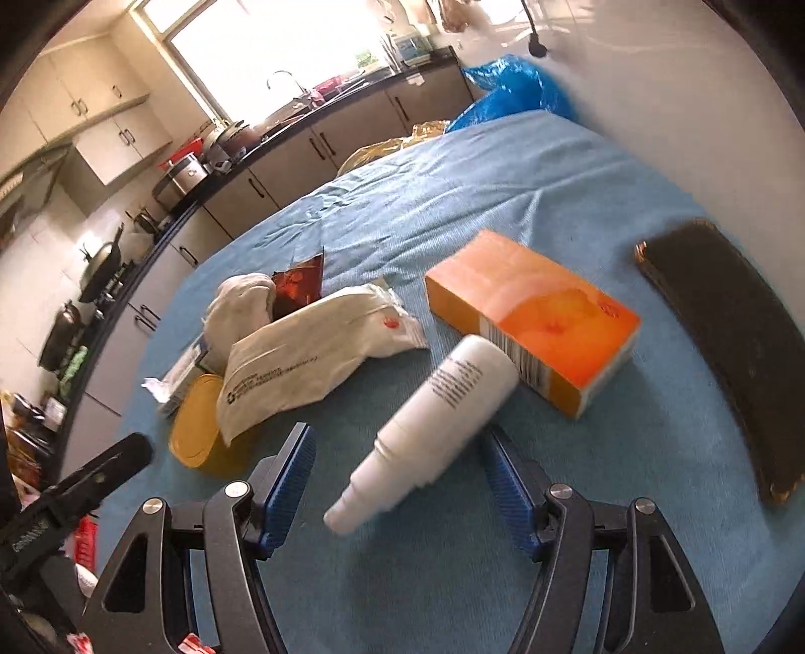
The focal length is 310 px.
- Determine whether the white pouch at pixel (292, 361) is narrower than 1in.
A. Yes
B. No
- B
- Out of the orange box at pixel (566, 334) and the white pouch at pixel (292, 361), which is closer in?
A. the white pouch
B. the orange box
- B
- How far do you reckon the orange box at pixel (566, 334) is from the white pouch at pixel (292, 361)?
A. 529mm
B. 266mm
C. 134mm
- C
